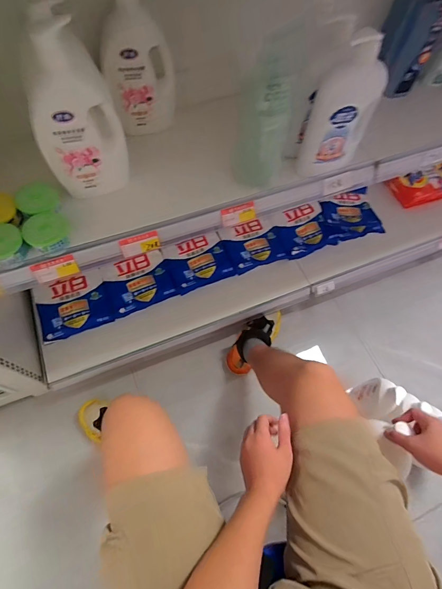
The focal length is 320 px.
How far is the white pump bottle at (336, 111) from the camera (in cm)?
55.8
